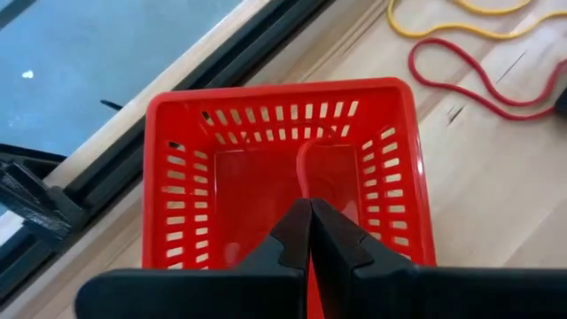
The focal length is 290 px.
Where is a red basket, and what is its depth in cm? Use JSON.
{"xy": [227, 134], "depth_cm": 15.3}
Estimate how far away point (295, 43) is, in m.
0.188
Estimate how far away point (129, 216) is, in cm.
17.2
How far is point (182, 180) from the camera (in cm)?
14.0
